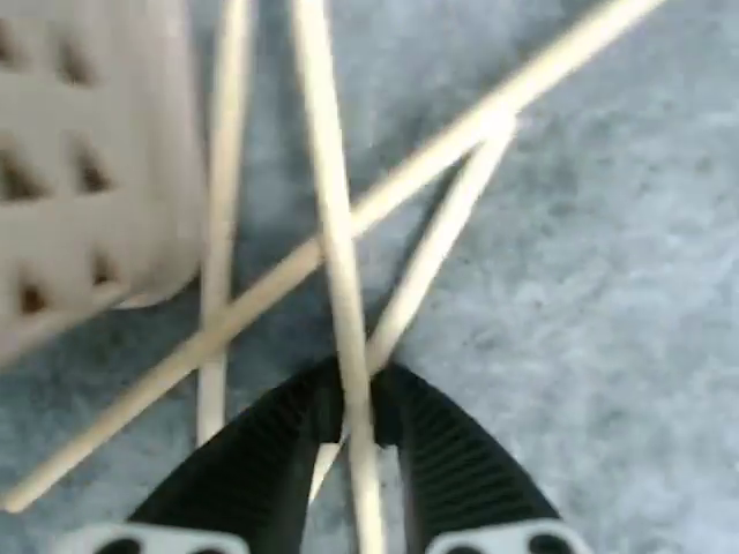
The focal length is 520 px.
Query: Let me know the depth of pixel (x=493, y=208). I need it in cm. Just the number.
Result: 10
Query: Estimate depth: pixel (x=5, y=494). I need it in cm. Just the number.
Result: 13
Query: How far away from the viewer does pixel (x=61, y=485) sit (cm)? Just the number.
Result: 13
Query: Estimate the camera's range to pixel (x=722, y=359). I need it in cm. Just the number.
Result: 11
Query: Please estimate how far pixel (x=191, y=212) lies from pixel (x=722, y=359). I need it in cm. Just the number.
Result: 11
